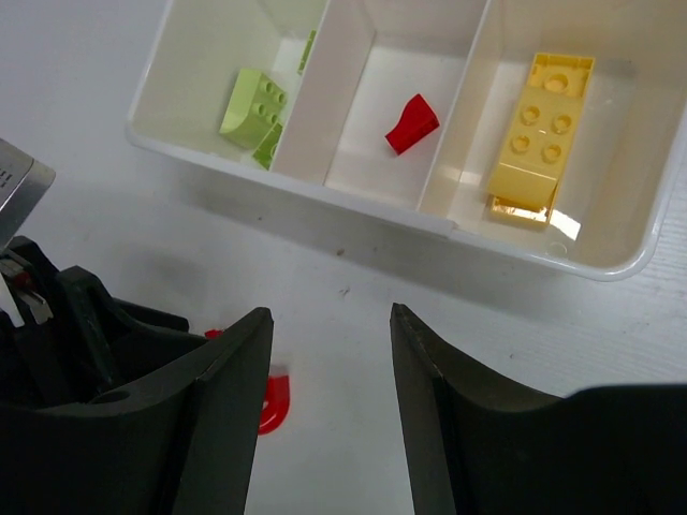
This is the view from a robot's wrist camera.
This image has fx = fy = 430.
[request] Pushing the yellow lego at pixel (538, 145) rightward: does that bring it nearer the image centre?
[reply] no
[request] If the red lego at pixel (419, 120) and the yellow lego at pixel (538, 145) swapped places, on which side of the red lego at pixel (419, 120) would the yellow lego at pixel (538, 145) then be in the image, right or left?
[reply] left
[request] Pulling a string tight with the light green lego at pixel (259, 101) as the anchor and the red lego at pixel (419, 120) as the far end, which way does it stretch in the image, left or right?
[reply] right
